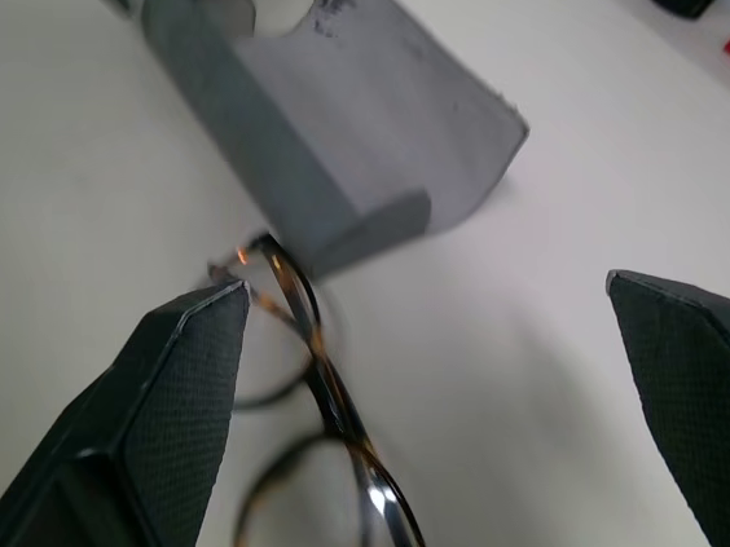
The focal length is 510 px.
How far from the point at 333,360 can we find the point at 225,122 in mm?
103

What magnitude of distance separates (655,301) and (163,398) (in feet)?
0.254

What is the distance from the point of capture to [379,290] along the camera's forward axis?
0.600 ft

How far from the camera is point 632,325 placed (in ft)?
0.303

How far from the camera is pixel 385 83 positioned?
25.9 cm

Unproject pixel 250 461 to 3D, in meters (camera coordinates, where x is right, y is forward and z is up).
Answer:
(-0.031, 0.139, -0.051)

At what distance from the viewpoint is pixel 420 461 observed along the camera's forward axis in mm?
148

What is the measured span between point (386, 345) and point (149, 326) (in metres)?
0.104

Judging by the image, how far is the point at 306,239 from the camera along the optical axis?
0.179 metres

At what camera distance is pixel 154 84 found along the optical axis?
22.1cm

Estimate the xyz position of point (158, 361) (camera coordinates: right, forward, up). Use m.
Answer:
(-0.027, 0.066, -0.011)

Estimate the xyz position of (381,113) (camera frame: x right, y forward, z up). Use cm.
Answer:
(0.8, 24.6, 7.8)

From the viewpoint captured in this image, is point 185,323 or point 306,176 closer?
point 185,323

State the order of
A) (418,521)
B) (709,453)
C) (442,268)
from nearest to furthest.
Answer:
(709,453)
(418,521)
(442,268)

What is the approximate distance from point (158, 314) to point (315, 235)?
0.346ft

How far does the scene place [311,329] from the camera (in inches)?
6.51

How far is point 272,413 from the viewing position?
0.147 metres

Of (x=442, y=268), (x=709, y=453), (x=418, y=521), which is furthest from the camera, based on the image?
(x=442, y=268)

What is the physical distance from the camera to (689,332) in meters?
0.074

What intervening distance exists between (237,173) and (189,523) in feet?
0.494

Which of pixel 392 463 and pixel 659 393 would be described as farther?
pixel 392 463

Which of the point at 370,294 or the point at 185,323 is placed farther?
the point at 370,294
